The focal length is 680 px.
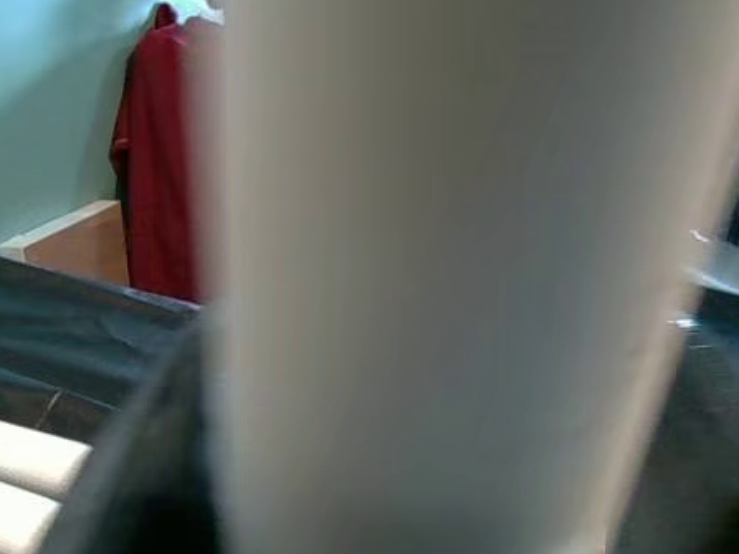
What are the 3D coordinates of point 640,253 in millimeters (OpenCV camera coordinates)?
(21, -2, 51)

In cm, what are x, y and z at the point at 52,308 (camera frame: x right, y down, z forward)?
(-28.2, 2.8, 58.3)

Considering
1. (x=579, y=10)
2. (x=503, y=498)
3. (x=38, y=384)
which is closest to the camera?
(x=579, y=10)

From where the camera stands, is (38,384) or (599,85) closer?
(599,85)

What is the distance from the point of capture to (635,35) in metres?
0.040

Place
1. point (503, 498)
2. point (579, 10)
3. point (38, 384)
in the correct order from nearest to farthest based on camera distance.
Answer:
1. point (579, 10)
2. point (503, 498)
3. point (38, 384)

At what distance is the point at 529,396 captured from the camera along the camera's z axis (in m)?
0.055

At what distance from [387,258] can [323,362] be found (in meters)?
0.013

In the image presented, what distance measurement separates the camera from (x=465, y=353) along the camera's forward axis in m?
0.052

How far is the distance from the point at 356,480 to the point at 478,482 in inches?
0.44

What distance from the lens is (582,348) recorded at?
54 mm

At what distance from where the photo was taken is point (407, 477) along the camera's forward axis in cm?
6.0

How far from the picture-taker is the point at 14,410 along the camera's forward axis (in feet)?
1.405

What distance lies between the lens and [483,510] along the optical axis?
0.061 meters

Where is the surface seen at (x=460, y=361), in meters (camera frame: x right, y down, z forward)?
(0.007, 0.007, 0.053)

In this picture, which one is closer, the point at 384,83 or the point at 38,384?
the point at 384,83

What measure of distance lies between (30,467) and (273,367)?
1.106 feet

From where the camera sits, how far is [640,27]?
40 millimetres

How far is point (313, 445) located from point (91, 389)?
1.508 feet

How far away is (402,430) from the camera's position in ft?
0.187

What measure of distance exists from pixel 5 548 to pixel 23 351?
252mm

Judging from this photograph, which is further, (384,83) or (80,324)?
(80,324)
